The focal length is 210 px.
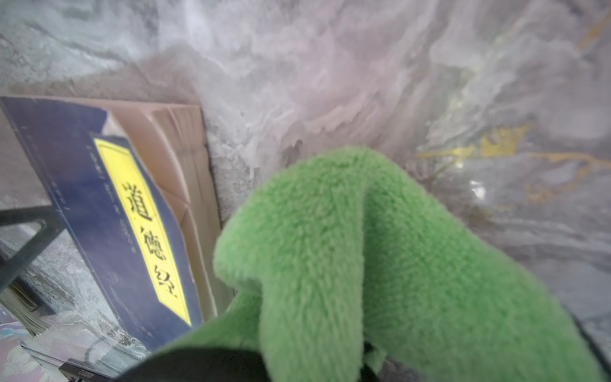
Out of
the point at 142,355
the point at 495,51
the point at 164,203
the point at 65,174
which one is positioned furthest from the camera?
the point at 142,355

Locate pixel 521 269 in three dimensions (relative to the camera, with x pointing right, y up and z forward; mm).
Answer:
(60, -21, 59)

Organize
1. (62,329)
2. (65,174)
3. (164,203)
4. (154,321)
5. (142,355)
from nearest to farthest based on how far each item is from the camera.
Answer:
(164,203)
(65,174)
(154,321)
(142,355)
(62,329)

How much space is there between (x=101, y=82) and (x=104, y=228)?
7.4cm

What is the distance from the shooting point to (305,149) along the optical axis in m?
0.080

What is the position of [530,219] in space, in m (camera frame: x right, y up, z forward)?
(0.069, -0.009, 0.065)

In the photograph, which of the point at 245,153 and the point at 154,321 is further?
the point at 154,321

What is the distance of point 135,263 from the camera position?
123 mm

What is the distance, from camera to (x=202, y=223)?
0.096 meters

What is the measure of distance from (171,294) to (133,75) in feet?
0.339

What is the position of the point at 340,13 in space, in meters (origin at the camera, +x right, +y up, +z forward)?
(0.010, 0.047, 0.061)

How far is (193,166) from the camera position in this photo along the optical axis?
3.42 inches

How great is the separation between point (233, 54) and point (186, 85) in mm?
25

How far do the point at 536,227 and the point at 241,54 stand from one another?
4.25 inches

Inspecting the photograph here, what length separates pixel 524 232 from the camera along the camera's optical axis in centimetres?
6.6

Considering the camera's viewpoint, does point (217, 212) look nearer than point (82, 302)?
Yes

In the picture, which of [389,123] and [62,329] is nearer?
[389,123]

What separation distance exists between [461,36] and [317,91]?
0.132 feet

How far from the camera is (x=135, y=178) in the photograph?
0.088 meters

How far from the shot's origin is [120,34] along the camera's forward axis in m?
0.087

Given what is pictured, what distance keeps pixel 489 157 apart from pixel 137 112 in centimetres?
11.5

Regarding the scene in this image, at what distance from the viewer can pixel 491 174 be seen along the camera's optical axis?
0.209 feet

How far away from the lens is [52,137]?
106 mm
